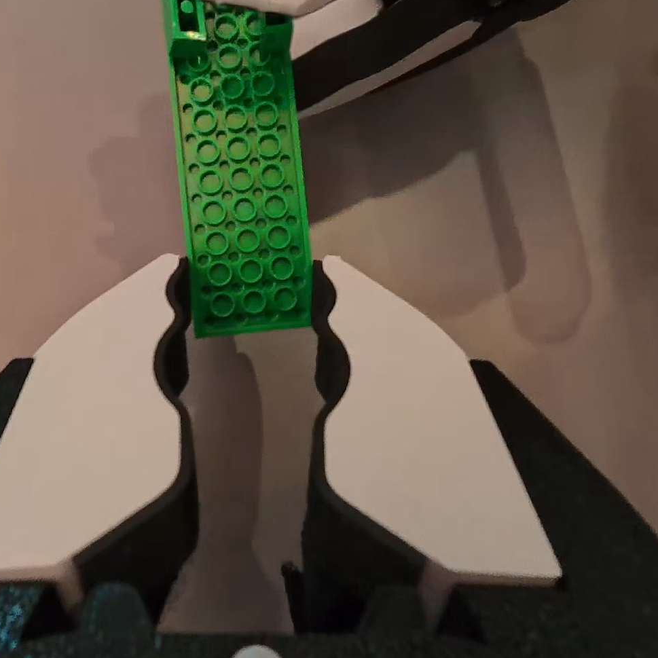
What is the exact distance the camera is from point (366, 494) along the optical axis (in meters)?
0.074

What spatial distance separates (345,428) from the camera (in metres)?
0.083

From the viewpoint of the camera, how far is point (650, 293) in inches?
9.54

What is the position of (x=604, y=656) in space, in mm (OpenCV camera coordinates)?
(27, 33, 62)

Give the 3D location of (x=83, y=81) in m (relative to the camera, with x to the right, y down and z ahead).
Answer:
(-0.087, -0.088, 0.178)

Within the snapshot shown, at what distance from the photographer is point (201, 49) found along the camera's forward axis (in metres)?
0.129

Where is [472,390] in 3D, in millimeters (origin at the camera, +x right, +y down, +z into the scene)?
(22, 9, 93)

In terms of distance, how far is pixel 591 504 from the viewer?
77 millimetres

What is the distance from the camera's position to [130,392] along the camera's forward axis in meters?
0.084

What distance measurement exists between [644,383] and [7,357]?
231 millimetres

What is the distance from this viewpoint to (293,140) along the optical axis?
140mm

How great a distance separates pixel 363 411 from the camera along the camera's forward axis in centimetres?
8.6

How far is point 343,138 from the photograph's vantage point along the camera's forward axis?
20.8cm
